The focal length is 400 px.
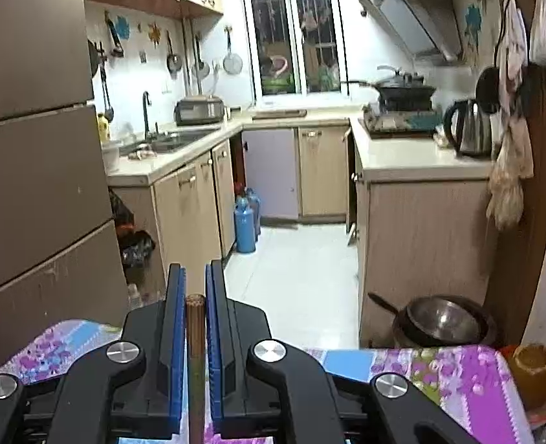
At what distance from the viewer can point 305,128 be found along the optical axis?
8.865ft

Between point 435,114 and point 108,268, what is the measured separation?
1527 mm

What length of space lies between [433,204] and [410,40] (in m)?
1.281

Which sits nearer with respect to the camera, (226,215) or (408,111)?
(408,111)

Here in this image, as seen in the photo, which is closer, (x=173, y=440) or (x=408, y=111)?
(x=173, y=440)

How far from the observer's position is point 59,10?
0.784 m

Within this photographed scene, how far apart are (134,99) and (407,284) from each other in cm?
188.6

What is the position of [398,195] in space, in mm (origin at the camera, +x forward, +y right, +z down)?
(1317, 432, -78)

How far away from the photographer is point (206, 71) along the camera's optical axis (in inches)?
120.60

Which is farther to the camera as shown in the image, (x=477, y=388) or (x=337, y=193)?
(x=337, y=193)

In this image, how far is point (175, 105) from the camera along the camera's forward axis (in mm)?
2850

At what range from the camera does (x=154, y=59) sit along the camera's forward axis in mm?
2520

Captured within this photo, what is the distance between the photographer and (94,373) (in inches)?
2.77

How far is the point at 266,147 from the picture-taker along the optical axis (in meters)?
2.787

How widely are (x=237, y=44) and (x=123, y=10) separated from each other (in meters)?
1.097

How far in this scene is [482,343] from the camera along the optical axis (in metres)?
1.158

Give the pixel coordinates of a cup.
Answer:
(538, 371)

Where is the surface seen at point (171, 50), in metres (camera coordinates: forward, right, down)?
(2.762, -0.748, -1.298)
